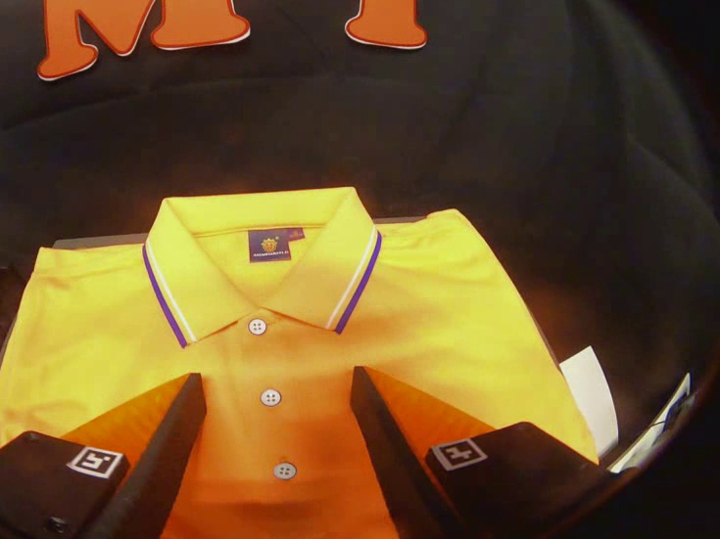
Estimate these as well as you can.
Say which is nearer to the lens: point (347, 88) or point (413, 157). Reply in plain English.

In the comparison between point (347, 88) and point (413, 157), the closer to the camera is point (347, 88).

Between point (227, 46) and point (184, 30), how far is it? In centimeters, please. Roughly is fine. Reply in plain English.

As the crow flies, point (184, 30) to point (227, 46) is 8 cm.

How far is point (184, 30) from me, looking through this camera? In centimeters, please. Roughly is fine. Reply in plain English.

The range from the camera to point (184, 30) is 30 cm.

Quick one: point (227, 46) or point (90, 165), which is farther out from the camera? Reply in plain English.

Of point (90, 165) and point (227, 46), the one farther from the camera is point (90, 165).

